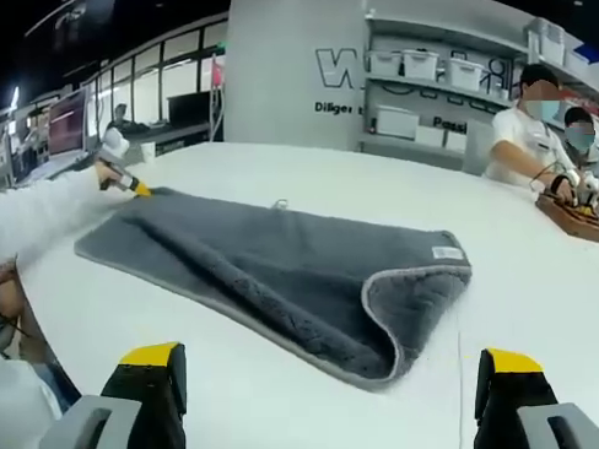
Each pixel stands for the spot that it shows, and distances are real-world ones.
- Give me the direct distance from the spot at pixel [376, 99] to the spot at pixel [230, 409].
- 283.7 centimetres
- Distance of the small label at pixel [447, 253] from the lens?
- 36.0 centimetres
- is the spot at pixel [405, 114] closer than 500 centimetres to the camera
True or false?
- true
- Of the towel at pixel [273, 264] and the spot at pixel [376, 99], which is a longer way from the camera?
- the spot at pixel [376, 99]
